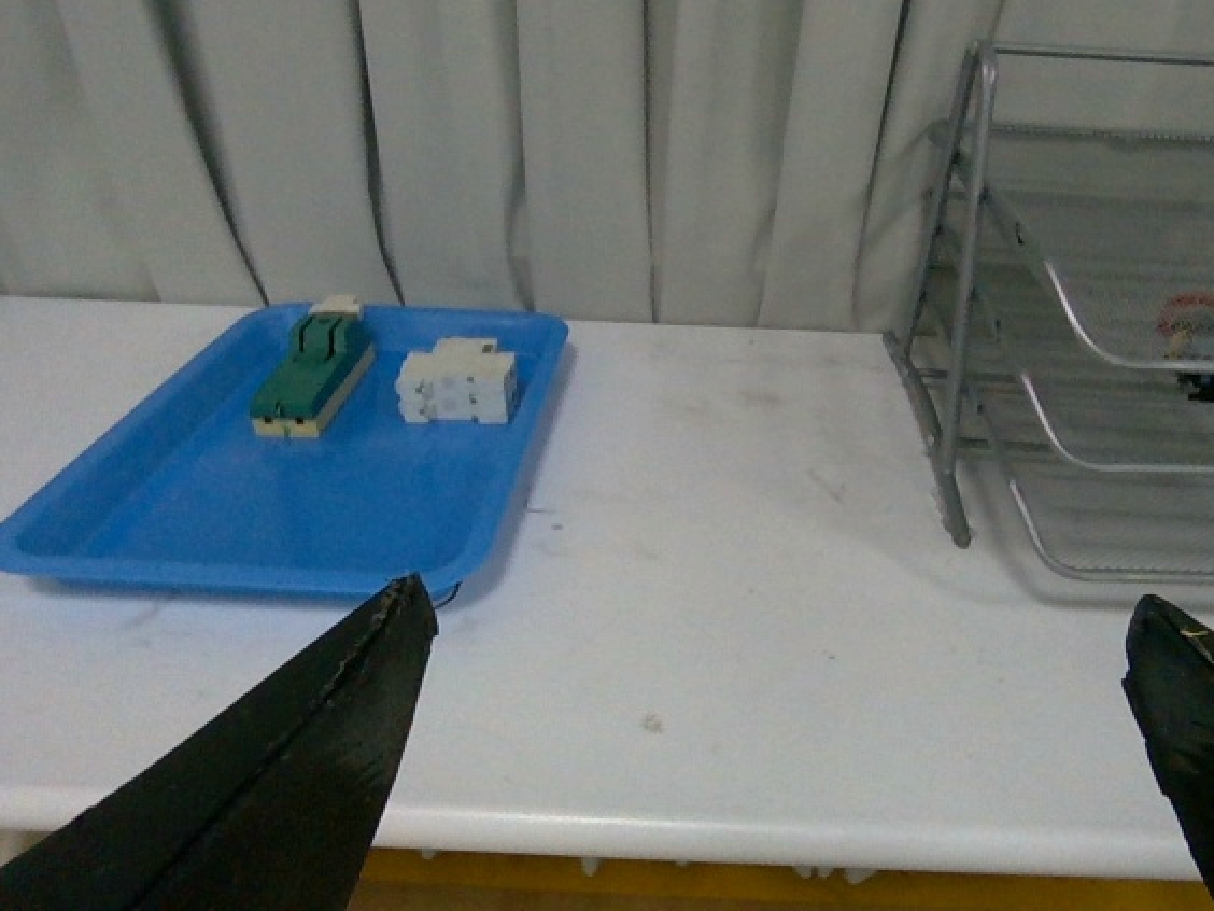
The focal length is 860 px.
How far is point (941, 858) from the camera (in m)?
0.352
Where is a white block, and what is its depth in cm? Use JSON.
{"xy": [457, 386], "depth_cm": 58.9}
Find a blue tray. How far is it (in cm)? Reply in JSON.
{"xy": [194, 513], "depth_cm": 51.5}
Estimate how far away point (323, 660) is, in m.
0.081
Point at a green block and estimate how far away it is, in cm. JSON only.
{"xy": [313, 369], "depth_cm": 60.5}
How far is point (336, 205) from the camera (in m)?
0.690
